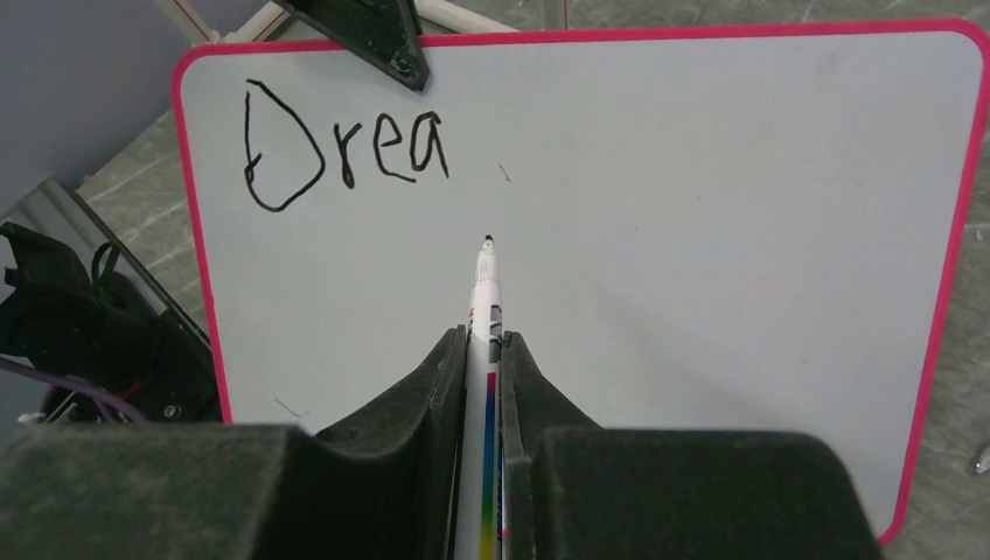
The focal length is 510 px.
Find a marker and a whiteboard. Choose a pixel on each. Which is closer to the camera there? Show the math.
Marker: pixel (479, 501), depth: about 10.0 cm
Whiteboard: pixel (710, 177), depth: about 25.4 cm
Compare the depths: 10.0 < 25.4
Closer to the camera: marker
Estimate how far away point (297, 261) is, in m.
0.281
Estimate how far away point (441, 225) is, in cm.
27.0
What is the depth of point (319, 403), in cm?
30.7
